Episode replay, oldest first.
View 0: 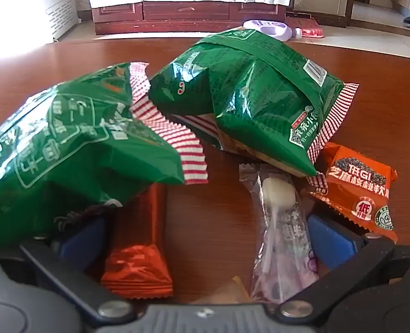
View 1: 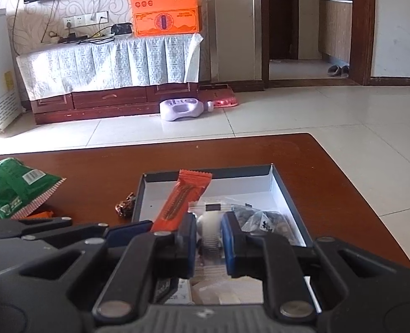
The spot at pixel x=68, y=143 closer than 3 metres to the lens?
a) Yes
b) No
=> a
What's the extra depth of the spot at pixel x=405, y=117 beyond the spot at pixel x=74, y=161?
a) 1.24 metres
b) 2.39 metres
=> a
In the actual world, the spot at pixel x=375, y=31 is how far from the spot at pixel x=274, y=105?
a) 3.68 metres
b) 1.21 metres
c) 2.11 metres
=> b
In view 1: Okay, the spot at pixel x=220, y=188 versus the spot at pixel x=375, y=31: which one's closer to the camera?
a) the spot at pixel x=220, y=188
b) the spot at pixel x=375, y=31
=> a
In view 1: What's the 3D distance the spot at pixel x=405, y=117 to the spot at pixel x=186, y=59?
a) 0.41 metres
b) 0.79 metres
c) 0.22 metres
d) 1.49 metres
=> d
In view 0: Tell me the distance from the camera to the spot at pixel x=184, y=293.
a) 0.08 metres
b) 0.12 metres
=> b
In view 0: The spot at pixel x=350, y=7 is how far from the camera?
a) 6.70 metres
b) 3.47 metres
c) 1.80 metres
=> c
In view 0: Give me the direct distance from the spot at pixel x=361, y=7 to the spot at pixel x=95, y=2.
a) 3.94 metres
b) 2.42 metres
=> b
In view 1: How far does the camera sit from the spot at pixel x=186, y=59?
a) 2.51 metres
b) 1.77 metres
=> b
